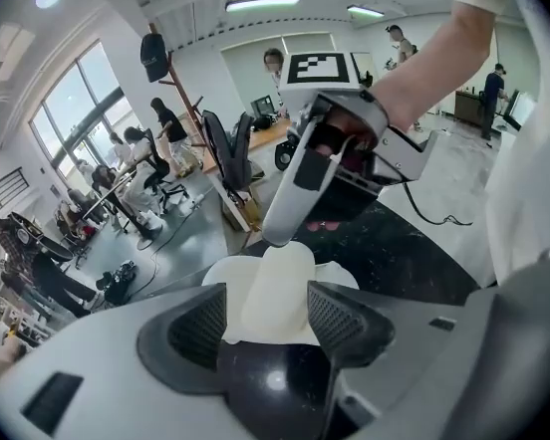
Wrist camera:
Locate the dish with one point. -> x=344, y=277
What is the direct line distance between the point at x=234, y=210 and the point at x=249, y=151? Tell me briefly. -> That's roughly 0.51 m.
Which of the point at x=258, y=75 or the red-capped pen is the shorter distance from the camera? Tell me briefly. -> I don't see any red-capped pen in this image.
